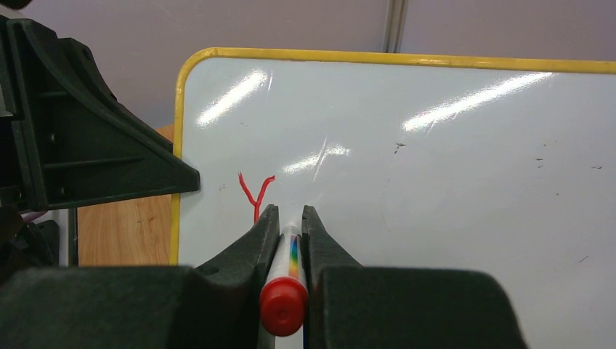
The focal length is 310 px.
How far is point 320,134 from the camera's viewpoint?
179mm

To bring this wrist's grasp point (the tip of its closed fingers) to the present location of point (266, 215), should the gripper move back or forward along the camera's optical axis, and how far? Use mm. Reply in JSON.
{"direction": "back", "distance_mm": 21}

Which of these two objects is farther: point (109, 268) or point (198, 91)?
point (198, 91)

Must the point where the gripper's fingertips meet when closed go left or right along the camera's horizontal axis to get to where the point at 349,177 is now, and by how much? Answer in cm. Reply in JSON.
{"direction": "right", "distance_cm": 3.2}

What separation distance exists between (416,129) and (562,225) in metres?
0.091

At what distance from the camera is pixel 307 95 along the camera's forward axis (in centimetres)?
17.8

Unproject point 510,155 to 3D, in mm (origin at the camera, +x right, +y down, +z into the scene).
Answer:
(108, -9, 164)

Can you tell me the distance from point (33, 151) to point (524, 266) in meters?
0.268

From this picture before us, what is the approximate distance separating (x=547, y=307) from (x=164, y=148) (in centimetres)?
23.4

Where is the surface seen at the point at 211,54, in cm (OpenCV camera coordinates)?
(-5.5, -6.9, 18.2)

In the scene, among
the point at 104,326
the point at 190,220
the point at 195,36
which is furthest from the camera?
the point at 195,36

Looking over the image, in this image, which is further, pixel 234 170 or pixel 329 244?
pixel 234 170

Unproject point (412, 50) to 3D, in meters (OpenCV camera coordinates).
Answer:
(0.255, -0.290, 0.740)

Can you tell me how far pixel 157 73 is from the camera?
0.560 metres

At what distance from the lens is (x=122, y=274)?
35mm

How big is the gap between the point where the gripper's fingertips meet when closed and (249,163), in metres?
0.054

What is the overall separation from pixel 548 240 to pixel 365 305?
0.182m

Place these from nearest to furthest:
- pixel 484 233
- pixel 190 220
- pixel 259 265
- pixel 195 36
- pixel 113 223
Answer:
1. pixel 259 265
2. pixel 484 233
3. pixel 190 220
4. pixel 113 223
5. pixel 195 36

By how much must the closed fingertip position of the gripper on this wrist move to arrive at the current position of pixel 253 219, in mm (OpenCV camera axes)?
(-26, 10, 44)

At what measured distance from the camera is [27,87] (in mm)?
158

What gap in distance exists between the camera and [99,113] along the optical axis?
173 millimetres

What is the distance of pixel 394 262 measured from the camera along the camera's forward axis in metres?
0.180

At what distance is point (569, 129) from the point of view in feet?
0.521

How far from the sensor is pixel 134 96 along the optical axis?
1.849 ft

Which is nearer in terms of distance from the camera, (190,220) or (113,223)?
(190,220)

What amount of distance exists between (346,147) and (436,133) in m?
0.049

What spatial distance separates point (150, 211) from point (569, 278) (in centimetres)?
43.6
